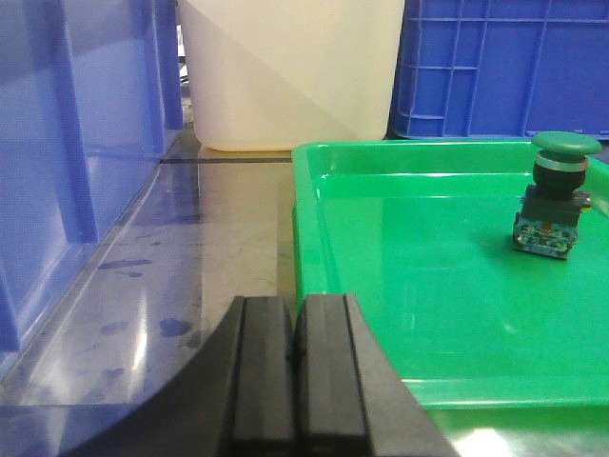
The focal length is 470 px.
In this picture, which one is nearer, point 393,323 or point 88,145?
point 393,323

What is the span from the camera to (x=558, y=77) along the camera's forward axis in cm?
51.4

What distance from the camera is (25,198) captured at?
0.223 meters

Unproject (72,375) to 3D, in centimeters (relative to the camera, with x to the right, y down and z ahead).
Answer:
(-9.8, 7.5, 21.2)

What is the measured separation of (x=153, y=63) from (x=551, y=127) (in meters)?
0.438

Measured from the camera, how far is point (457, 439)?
171mm

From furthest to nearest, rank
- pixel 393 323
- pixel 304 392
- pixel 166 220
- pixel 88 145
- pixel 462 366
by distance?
1. pixel 166 220
2. pixel 88 145
3. pixel 393 323
4. pixel 462 366
5. pixel 304 392

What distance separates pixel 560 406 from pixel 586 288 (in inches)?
5.18

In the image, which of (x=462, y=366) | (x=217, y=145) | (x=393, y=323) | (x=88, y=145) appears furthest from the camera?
(x=217, y=145)

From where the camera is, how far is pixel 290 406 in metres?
0.075

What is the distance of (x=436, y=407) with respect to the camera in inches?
6.36

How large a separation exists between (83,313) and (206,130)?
289mm

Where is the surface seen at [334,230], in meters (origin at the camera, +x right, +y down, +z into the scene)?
(0.032, 0.016, 0.338)

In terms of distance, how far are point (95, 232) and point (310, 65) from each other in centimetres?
27.8

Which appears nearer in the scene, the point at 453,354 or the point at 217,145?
the point at 453,354

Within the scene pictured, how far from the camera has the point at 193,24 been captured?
45.7 cm

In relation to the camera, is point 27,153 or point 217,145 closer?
point 27,153

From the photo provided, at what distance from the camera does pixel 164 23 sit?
45.7 centimetres

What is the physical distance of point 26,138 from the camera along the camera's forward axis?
8.76 inches

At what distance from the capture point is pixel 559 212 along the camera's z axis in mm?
287

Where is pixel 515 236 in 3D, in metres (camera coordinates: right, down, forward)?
(0.146, 0.018, 0.305)

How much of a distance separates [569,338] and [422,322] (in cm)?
7.0

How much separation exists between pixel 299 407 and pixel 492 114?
0.525 m
